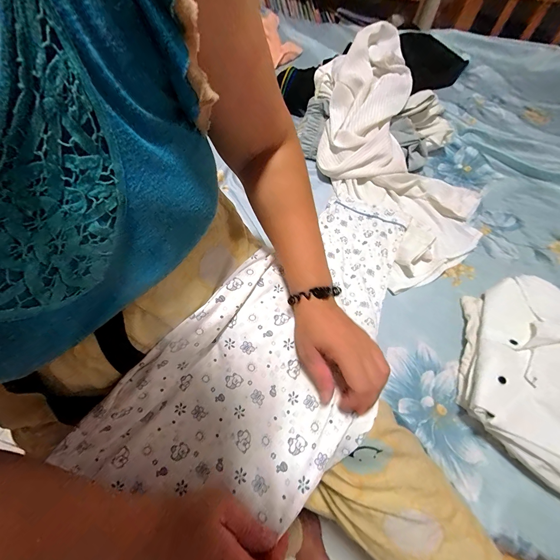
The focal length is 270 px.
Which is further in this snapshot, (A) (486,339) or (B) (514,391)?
(A) (486,339)

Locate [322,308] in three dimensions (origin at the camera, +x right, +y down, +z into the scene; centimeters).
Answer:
(4.8, 3.2, 30.8)

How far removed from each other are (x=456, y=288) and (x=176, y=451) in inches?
22.04

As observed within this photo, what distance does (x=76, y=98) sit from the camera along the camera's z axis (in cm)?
15.7

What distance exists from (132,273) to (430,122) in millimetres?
844

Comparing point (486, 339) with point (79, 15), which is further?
point (486, 339)

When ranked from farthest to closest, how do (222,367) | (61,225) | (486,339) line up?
(486,339), (222,367), (61,225)

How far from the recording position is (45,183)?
0.18 meters

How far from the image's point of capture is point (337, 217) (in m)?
0.61

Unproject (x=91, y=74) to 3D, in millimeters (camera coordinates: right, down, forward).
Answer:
(-111, -120, 160)

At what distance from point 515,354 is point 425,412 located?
16.7 centimetres

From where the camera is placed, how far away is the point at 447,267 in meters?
0.56

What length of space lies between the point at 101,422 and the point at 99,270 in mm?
185

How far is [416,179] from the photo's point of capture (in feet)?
2.14

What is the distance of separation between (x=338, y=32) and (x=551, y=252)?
3.933 ft

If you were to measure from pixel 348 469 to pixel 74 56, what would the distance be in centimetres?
42.9

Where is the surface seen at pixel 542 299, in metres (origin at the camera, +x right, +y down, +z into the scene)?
(0.473, 0.035, 0.490)

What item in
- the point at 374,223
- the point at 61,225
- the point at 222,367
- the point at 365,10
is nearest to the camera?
the point at 61,225

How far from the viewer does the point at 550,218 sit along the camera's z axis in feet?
2.13

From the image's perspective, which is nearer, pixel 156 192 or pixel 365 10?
pixel 156 192

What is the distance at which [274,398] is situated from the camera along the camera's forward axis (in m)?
0.31

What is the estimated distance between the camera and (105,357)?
0.28 metres

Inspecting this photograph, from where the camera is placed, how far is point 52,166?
17.3 centimetres
